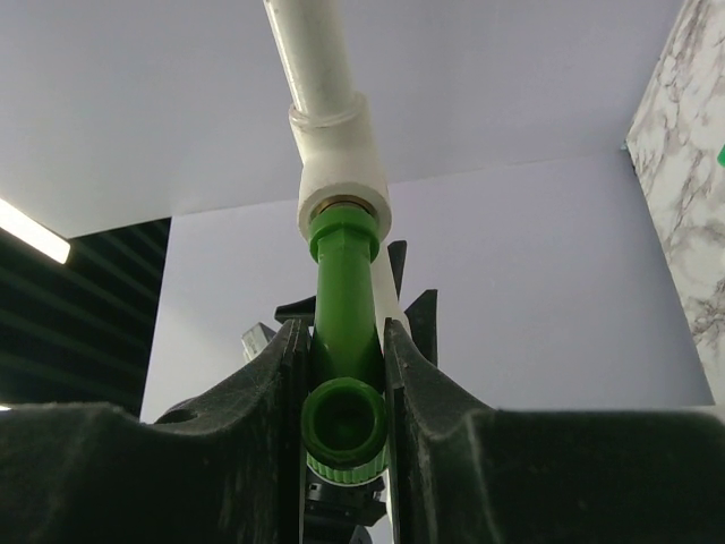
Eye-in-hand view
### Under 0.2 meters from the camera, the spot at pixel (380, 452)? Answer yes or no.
Yes

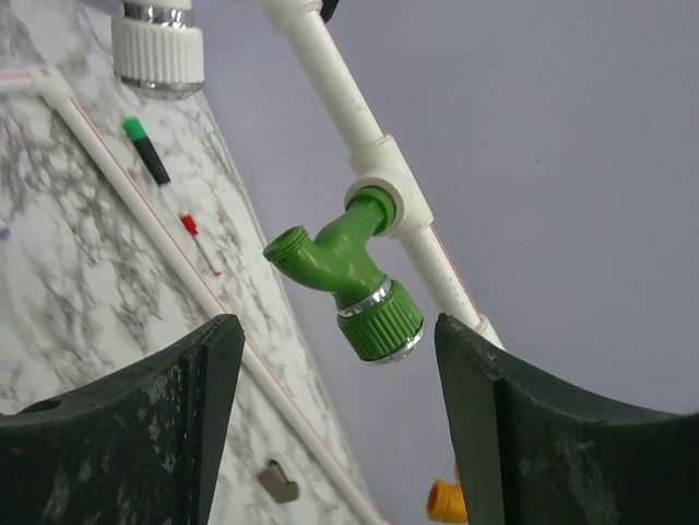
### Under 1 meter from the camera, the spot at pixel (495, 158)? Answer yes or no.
Yes

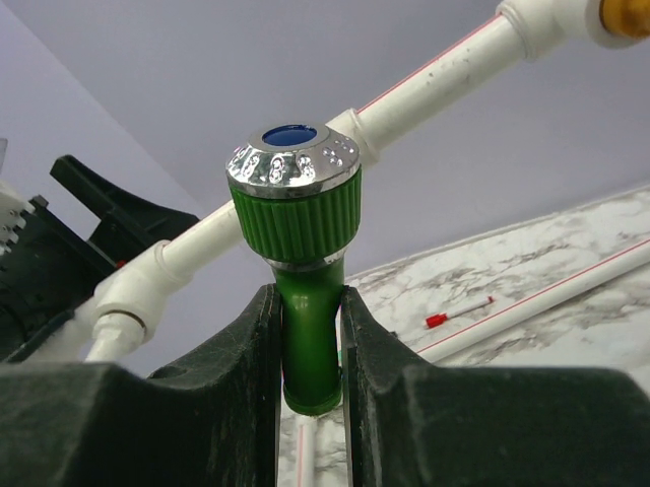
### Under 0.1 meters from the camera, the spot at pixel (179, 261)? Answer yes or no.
No

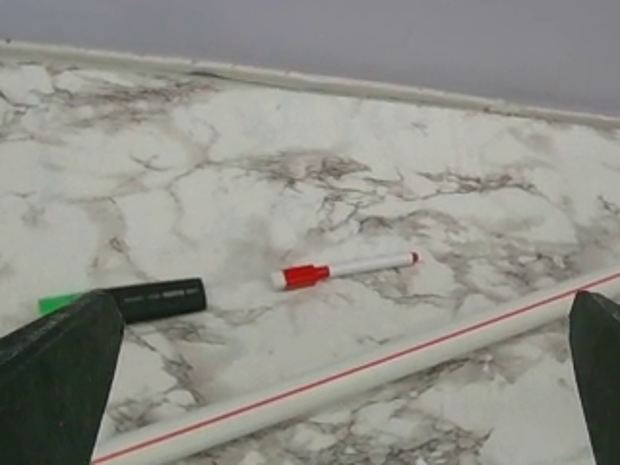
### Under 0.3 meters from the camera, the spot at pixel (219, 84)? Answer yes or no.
No

